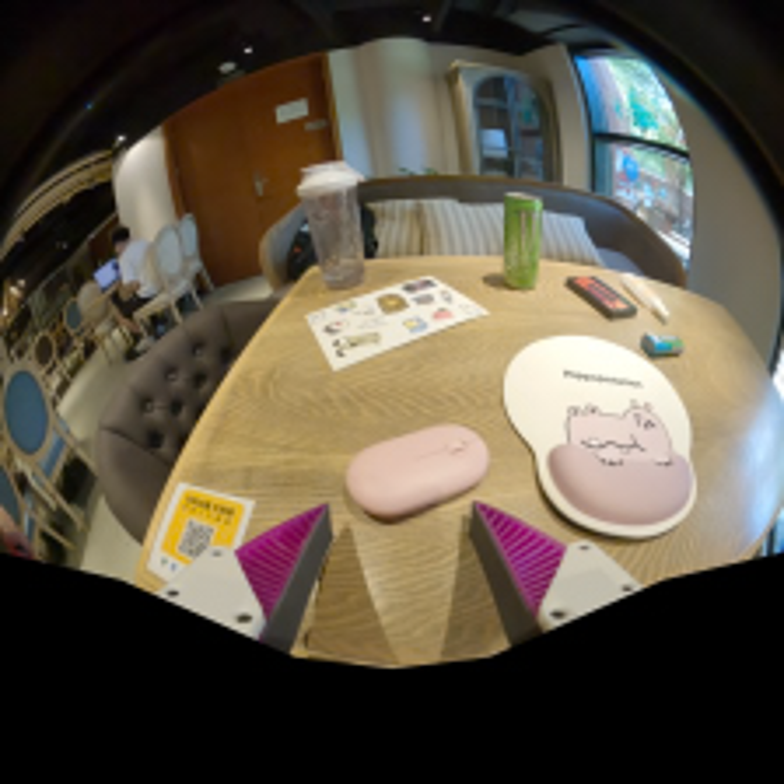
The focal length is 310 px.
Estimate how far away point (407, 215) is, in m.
1.231
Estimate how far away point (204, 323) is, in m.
0.630
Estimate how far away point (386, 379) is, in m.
0.313
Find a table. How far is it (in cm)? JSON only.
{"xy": [334, 414], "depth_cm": 28.6}
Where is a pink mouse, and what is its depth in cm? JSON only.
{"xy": [421, 470], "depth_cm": 21.4}
